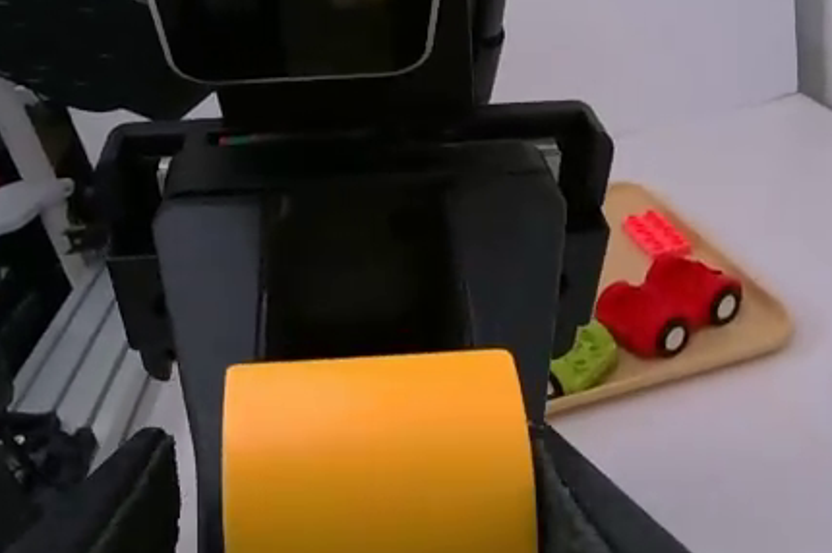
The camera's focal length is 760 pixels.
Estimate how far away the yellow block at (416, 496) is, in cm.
7.8
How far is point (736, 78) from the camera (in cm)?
81.1
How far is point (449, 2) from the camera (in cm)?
13.1
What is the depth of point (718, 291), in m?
0.52
